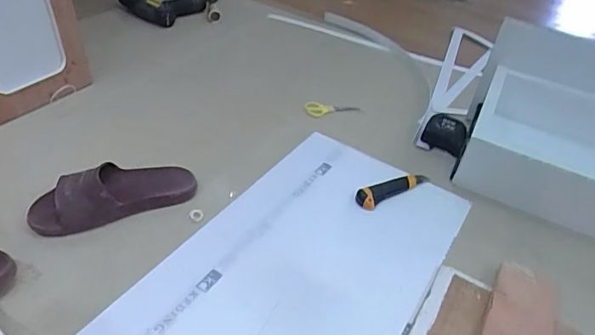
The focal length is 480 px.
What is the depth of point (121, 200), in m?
0.711
